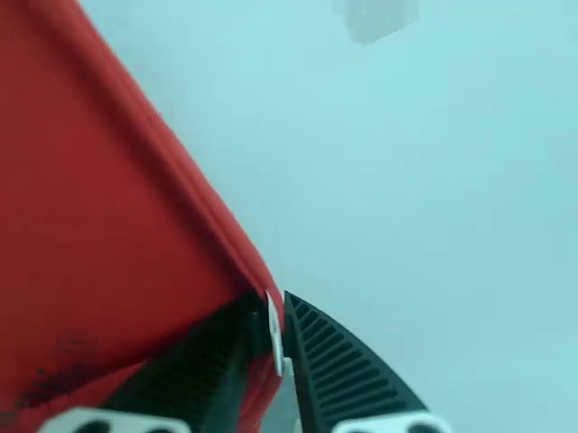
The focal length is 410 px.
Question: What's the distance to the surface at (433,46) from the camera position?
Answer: Approx. 53.1 cm.

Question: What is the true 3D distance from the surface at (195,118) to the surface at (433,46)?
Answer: Approx. 33.8 cm.

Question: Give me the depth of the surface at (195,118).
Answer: Approx. 58.8 cm.

